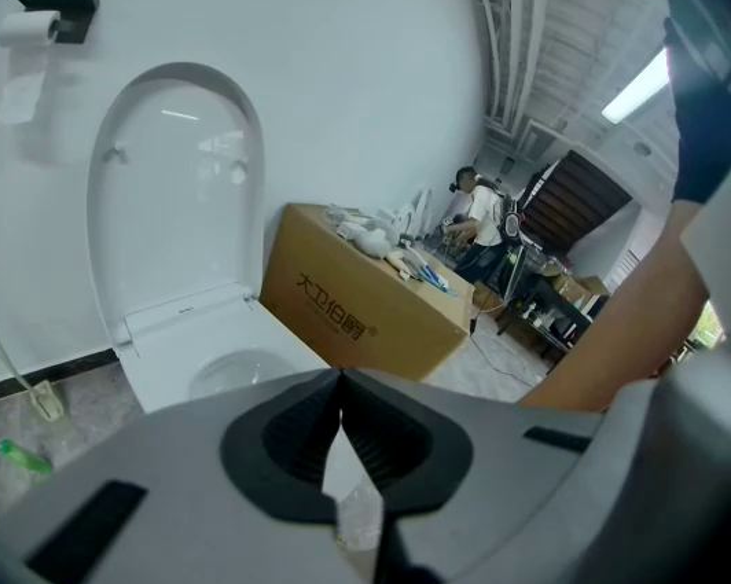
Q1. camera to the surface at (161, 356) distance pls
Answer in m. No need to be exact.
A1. 0.29 m

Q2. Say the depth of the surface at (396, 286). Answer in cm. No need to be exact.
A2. 61 cm

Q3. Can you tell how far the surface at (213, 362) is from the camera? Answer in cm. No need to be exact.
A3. 36 cm

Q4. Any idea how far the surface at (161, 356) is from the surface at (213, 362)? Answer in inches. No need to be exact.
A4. 4 in

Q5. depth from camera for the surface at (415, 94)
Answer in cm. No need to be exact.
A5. 88 cm

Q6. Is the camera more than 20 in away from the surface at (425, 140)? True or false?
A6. true

